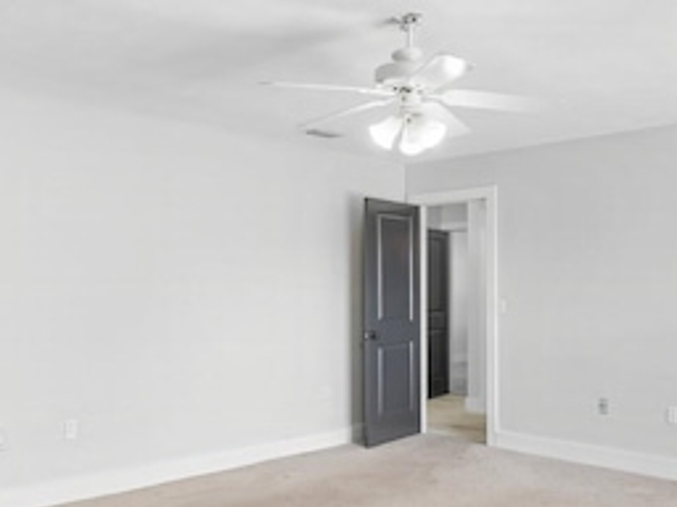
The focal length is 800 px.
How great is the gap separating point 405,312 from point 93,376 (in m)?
2.74

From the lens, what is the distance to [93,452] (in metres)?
5.06

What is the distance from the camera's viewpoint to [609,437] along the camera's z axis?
5.53 meters

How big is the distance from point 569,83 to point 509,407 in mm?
2913

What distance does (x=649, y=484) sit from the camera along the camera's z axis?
499 centimetres

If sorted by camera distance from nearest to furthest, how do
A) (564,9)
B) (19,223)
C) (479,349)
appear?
(564,9), (19,223), (479,349)

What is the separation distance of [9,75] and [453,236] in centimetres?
595

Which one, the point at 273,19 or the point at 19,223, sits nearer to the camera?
the point at 273,19

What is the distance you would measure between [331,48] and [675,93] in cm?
210

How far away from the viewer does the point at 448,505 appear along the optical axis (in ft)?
15.2

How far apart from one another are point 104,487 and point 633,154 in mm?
4170

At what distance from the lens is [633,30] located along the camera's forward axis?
11.2 feet

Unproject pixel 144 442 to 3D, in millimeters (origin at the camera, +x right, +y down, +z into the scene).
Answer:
(-1246, 1246, 5293)

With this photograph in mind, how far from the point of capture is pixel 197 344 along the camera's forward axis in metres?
5.59

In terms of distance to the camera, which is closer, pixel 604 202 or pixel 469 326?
pixel 604 202

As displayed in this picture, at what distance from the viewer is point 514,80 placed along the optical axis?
14.0 ft

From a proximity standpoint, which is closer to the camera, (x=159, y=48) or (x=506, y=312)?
(x=159, y=48)

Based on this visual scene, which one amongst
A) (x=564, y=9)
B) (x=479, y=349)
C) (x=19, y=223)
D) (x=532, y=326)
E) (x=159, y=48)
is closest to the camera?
(x=564, y=9)

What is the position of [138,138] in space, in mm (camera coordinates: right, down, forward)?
(-1263, -733, 5331)

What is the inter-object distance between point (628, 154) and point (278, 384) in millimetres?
3073

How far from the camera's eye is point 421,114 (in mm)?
3502

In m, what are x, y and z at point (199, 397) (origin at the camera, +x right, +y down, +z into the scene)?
(-0.94, 1.01, 5.58)

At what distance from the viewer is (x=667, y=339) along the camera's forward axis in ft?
17.2
